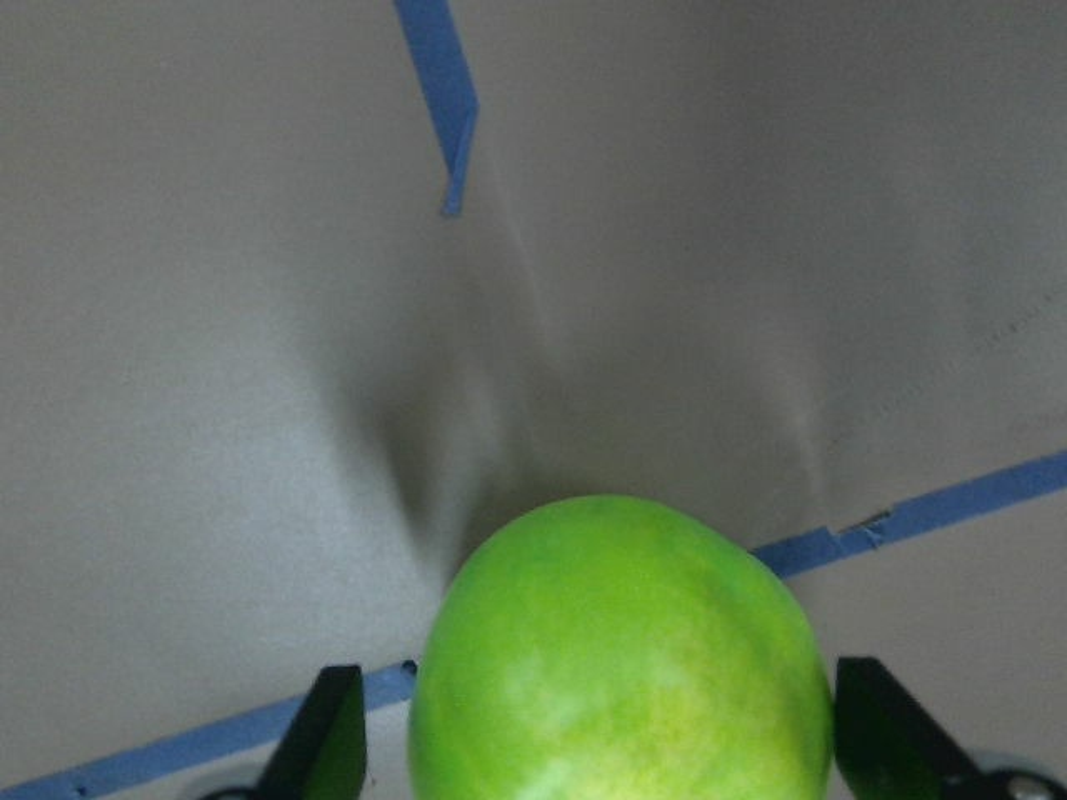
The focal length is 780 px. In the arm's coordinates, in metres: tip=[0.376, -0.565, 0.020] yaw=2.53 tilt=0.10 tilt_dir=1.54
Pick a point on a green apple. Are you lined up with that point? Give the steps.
Green apple: pixel (617, 657)
Spot straight below the gripper: (580, 622)
Error right in the image ≈ 0.000 m
Error up in the image ≈ 0.024 m, ignoring height (the point only appears below the landing spot because of the viewpoint)
Image right, in the arm's axes = (cos(yaw), sin(yaw)) = (cos(2.53), sin(2.53)) = (-0.819, 0.574)
Image up, in the arm's axes = (-sin(yaw), cos(yaw)) = (-0.574, -0.819)
Move = error right × image right + error up × image up = 0.000 × (-0.819, 0.574) + 0.024 × (-0.574, -0.819) = (-0.014, -0.020) m
Goal = tip + move = (0.376, -0.565) + (-0.014, -0.020) = (0.362, -0.585) m
Length of the move = √((-0.014)² + (-0.020)²) = 0.024 m
Lined up (within 0.02 m)? 0.024 ≥ 0.02, so no
